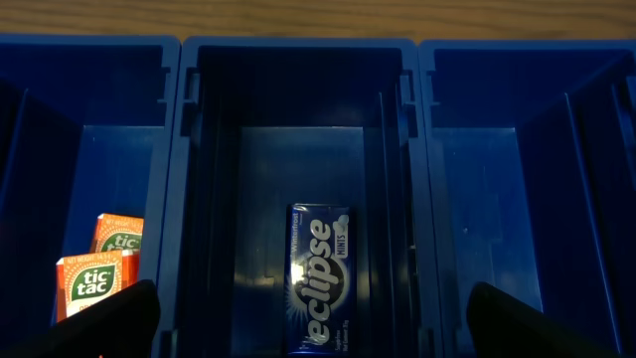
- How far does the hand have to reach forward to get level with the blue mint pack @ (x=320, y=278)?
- 5.1 cm
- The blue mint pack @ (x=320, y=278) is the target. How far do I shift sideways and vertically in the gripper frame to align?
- 0.1 cm right, 4.9 cm down
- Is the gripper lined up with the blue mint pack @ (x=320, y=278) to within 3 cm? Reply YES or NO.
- NO
